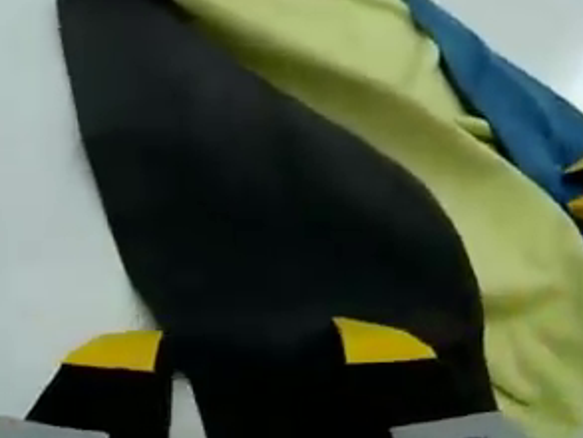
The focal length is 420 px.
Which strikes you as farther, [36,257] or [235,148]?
[235,148]

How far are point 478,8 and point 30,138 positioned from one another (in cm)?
41.6

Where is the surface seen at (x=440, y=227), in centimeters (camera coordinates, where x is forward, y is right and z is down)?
(15.6, 5.7, 0.5)

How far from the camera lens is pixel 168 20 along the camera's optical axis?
17.0 cm

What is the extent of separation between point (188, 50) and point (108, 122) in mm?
47

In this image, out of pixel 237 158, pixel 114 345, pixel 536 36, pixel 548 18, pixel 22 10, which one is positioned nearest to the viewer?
pixel 114 345

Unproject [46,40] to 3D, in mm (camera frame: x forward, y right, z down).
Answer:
(165, -117, -82)

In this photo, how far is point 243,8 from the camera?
18.7 cm

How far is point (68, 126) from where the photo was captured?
0.15 m

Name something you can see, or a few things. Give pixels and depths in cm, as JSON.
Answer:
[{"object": "garment", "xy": [355, 100], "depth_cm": 18.5}]

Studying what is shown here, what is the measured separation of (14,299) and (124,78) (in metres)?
0.10

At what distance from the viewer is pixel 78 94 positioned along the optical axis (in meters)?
0.15

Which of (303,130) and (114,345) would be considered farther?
(303,130)

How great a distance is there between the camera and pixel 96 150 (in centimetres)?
14.3

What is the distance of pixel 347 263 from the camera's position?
0.472 ft

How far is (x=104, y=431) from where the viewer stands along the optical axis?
67 millimetres

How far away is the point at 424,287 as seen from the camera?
0.15m

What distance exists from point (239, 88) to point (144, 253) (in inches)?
2.95
